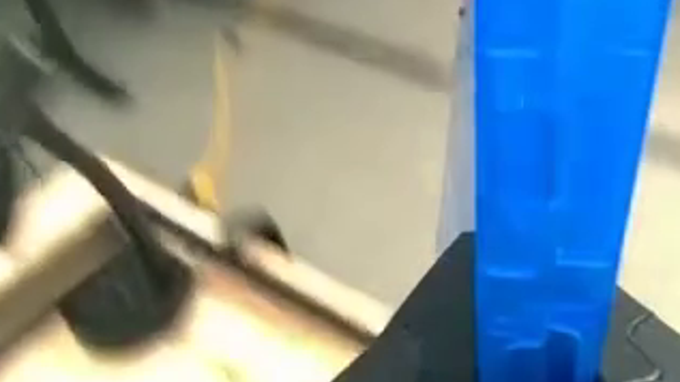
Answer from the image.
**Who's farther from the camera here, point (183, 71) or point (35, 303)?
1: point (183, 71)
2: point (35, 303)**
1: point (183, 71)

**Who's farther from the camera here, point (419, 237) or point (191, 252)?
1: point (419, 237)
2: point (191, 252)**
1: point (419, 237)

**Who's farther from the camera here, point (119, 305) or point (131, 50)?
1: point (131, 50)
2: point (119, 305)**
1: point (131, 50)

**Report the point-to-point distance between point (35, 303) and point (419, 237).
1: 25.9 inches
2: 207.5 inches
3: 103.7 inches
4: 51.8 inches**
4: 51.8 inches

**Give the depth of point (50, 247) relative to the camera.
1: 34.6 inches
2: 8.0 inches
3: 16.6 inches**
1: 34.6 inches

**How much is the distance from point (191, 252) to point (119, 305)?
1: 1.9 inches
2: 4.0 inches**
2: 4.0 inches

